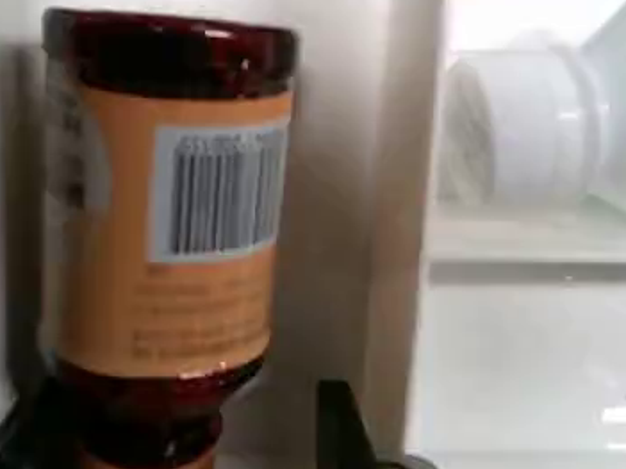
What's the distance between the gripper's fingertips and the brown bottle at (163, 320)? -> About 52 millimetres
